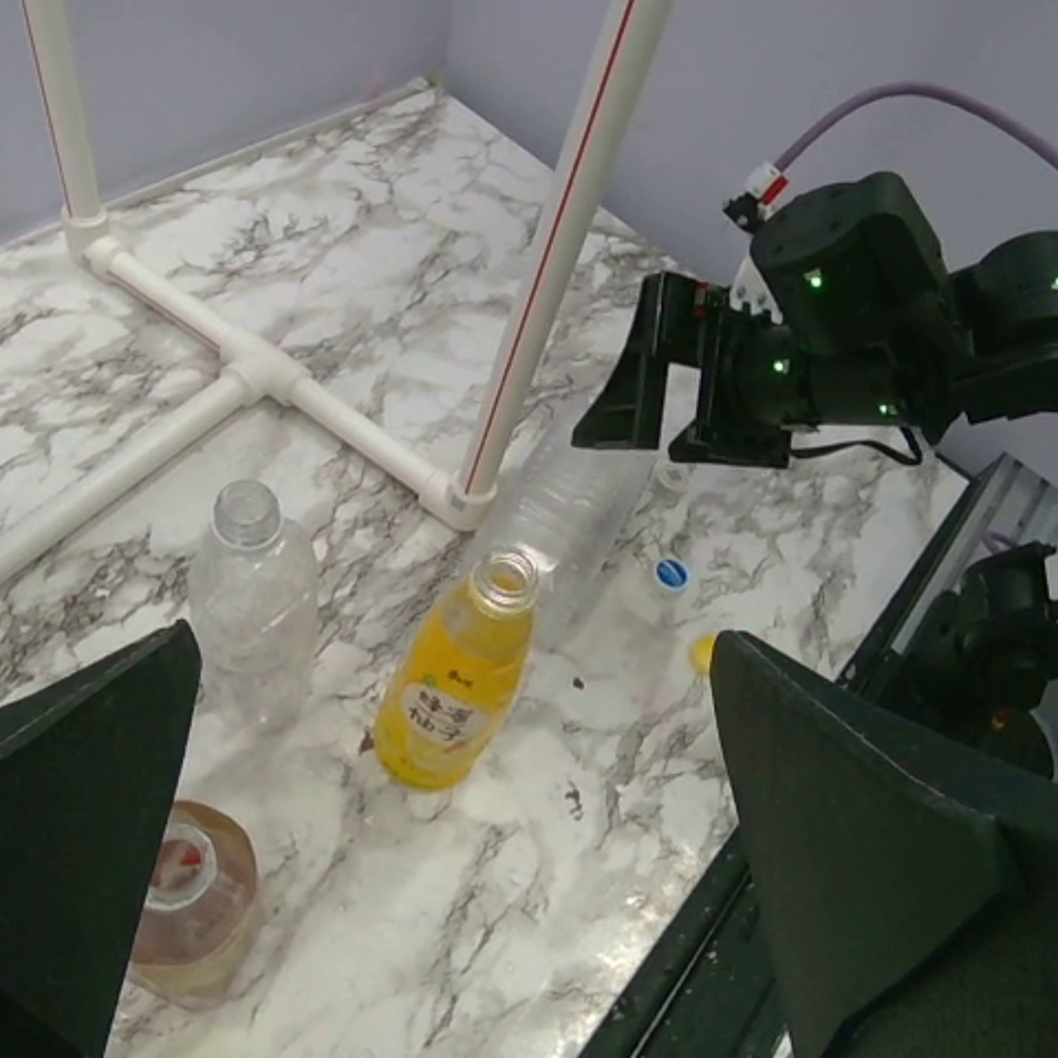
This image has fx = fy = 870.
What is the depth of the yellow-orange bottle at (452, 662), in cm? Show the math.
Physical span ~ 5.9 cm
Endpoints: (412, 640), (515, 696)
Span in the image = sqrt((515 - 412)**2 + (696 - 640)**2) = 117 px
Depth = focal length * physical span / span in the image = 870 * 5.9 / 117 = 43.9 cm
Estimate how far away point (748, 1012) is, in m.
0.507
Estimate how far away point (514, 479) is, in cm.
61.7
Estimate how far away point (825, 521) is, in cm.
74.4
